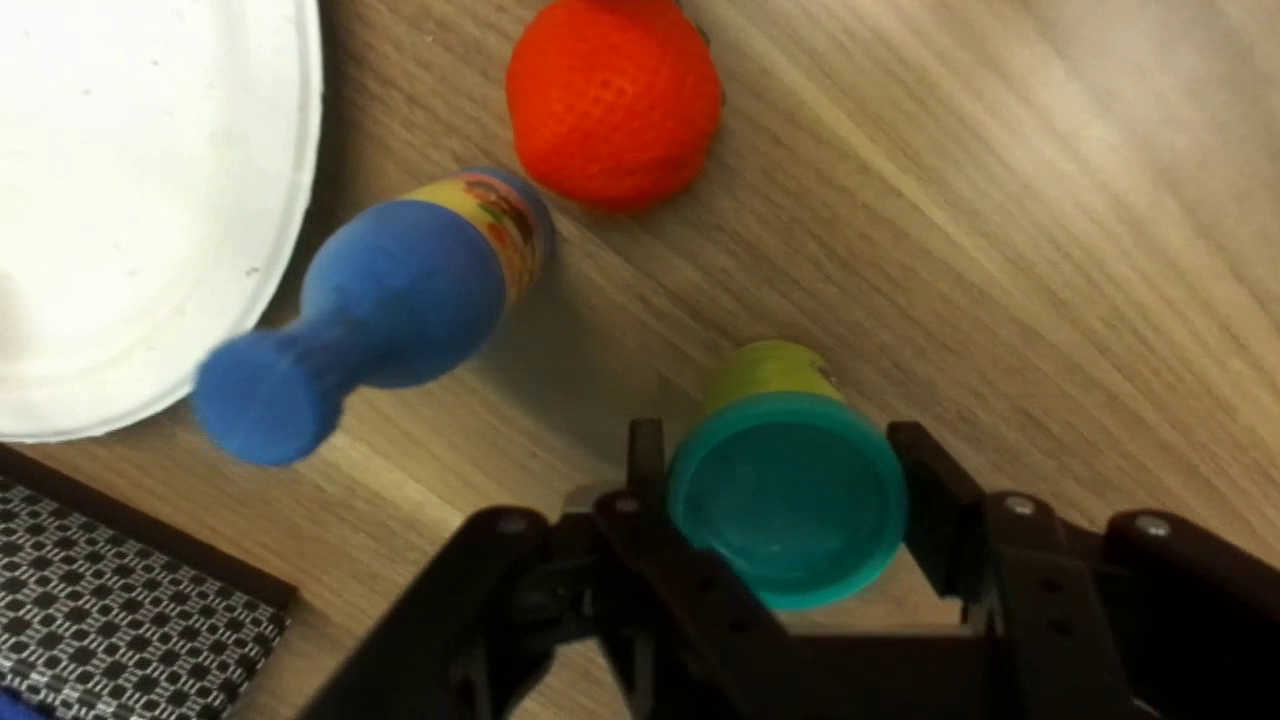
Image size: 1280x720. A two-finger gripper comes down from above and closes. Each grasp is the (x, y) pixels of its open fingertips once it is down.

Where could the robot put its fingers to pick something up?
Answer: [[236, 233], [493, 379]]

